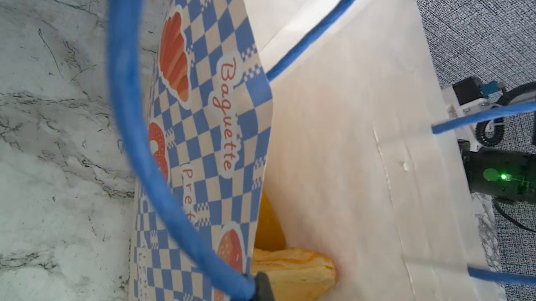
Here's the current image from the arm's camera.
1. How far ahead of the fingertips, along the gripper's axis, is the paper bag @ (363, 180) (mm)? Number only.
100
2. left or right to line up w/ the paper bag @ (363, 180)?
right
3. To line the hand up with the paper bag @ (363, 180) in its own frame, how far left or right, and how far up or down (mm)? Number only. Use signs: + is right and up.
[87, -30]
